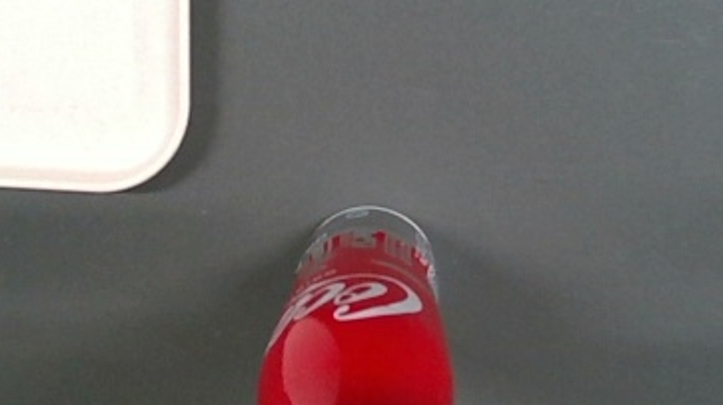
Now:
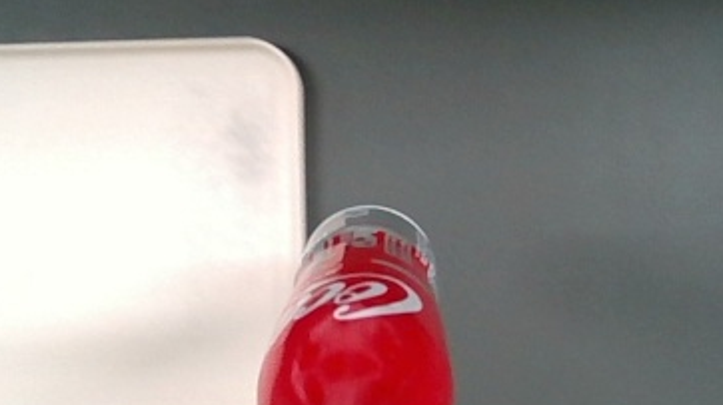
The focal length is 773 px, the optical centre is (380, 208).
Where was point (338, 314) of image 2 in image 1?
moved
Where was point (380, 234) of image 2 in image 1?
moved
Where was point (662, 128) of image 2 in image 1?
out of view
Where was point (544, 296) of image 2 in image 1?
out of view
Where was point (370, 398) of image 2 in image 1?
moved
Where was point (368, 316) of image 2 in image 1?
moved
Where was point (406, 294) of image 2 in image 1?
moved
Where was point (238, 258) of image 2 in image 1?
out of view
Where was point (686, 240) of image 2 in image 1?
out of view
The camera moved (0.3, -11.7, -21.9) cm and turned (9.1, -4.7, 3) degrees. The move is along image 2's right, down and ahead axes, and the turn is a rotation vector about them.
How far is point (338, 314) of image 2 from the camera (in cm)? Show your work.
In image 1: it moved, so can't triangulate
Estimated depth ≈ 19.0 cm
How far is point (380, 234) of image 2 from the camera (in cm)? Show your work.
In image 1: it moved, so can't triangulate
Estimated depth ≈ 26.1 cm
